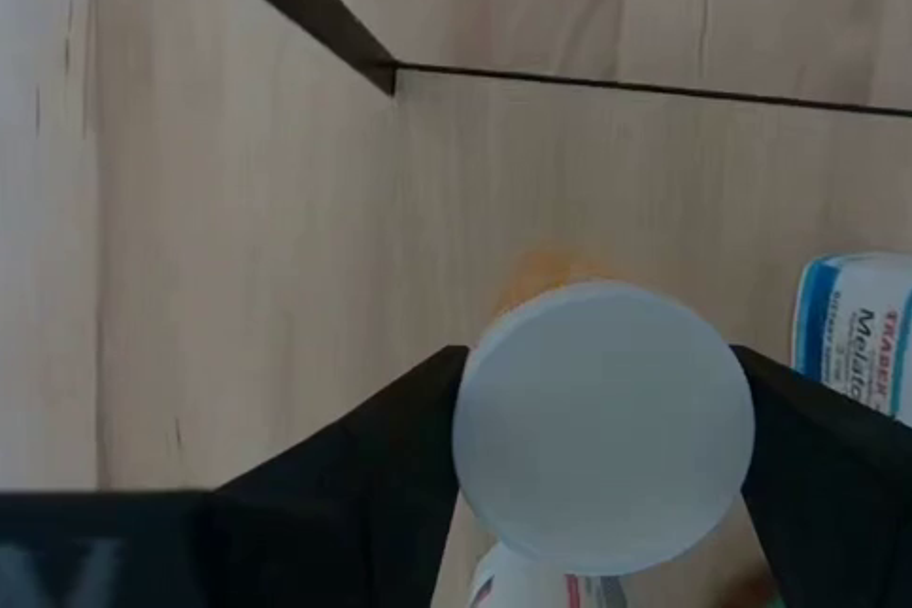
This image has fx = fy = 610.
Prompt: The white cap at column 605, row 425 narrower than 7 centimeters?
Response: yes

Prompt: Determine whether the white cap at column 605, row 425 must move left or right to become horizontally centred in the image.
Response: left

